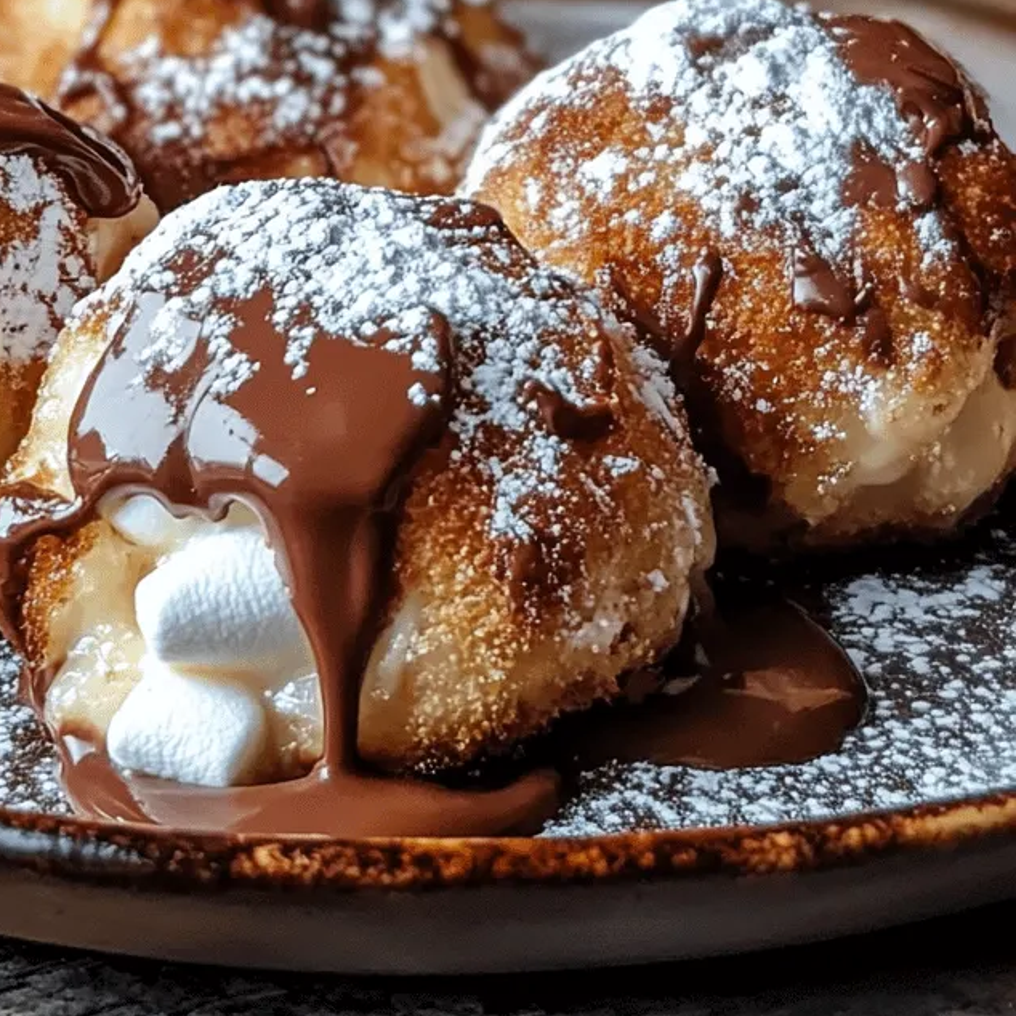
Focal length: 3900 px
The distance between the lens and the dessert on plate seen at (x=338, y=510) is 340 millimeters.
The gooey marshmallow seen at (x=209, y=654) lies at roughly 342 millimeters from the camera.
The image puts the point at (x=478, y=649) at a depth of 343 millimeters.
